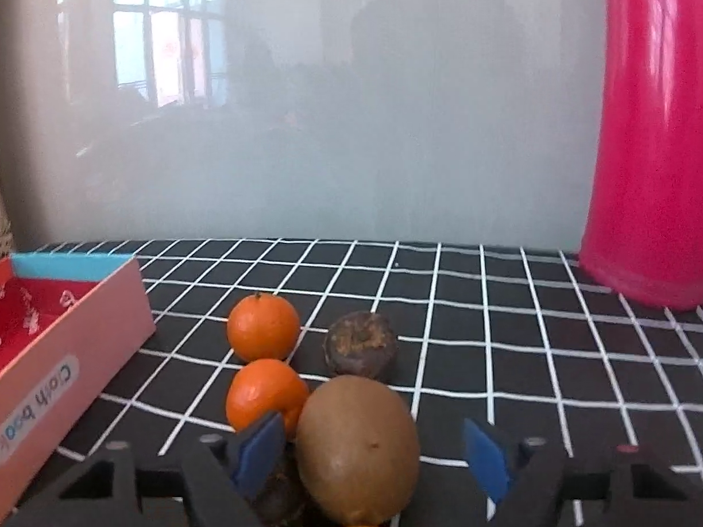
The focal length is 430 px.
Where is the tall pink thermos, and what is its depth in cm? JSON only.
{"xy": [673, 120], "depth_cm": 23.6}
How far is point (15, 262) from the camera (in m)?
0.269
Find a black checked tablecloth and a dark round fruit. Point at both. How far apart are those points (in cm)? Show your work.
Black checked tablecloth: pixel (559, 367), depth ~ 24.2 cm
Dark round fruit: pixel (362, 345), depth ~ 22.7 cm
Gap across the image ~ 11.9 cm
Depth gap = 24.2 - 22.7 = 1.5 cm
Distance = sqrt(gap across the image**2 + depth gap**2) = sqrt(11.9**2 + 1.5**2) = 12.0 cm
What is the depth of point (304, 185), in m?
0.421
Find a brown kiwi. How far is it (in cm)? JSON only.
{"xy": [358, 450], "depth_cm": 14.4}
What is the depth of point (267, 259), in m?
0.376
